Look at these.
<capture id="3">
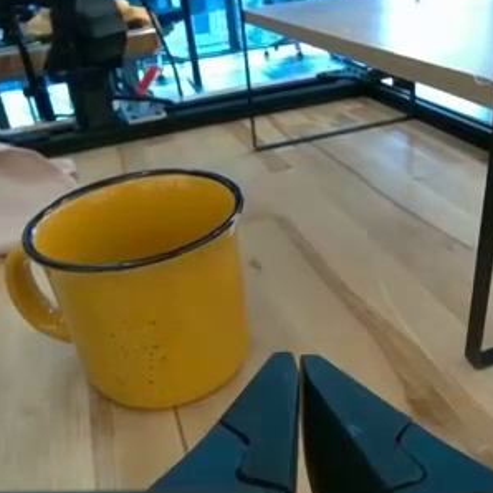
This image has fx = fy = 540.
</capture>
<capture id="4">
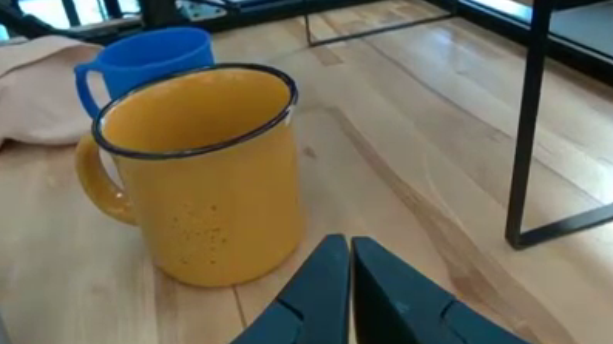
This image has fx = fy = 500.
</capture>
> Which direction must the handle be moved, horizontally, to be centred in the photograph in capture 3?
Right.
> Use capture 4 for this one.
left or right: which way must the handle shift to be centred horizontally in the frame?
Right.
